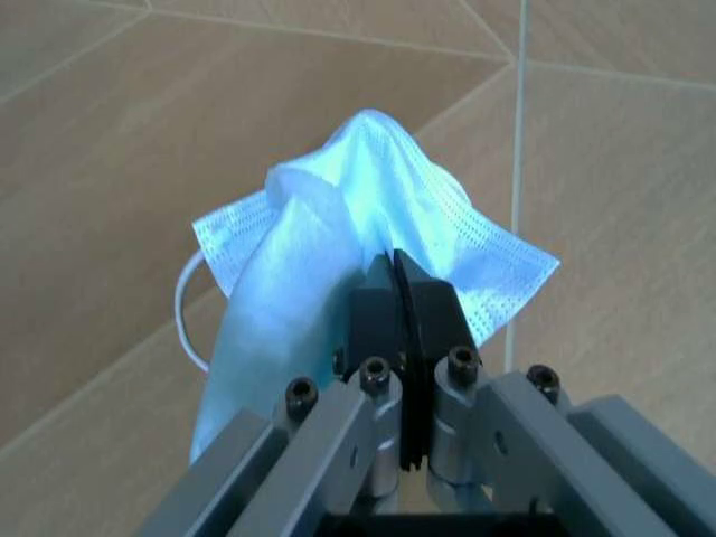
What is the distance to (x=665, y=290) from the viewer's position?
0.449 ft

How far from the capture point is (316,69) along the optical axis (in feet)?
0.597

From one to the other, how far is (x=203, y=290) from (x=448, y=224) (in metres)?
0.102

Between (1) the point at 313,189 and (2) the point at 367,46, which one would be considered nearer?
(1) the point at 313,189

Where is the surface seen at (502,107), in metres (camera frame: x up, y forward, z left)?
(0.057, 0.167, -0.069)

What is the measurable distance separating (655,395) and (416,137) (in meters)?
0.118

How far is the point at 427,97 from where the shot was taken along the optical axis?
17.2 centimetres

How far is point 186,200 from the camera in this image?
164 mm

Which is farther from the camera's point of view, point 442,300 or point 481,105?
point 481,105

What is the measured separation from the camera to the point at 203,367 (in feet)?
0.460

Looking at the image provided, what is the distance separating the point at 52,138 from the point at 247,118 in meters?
0.103

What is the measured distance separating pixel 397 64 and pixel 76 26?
0.613 ft

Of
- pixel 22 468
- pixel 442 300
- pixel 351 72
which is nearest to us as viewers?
pixel 442 300

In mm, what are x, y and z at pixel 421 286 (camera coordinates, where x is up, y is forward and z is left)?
(-4, 114, -21)

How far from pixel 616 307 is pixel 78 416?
210 millimetres

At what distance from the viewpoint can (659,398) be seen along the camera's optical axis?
0.412ft

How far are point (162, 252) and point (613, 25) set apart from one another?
0.231m

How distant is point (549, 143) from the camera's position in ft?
0.524

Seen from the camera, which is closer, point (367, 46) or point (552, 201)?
point (552, 201)

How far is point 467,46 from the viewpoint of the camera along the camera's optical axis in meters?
0.180

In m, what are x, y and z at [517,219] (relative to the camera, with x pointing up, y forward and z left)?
(0.016, 0.149, -0.068)

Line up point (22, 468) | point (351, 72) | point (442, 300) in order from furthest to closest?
point (351, 72) → point (22, 468) → point (442, 300)

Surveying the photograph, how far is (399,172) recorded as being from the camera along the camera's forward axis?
5.42 inches
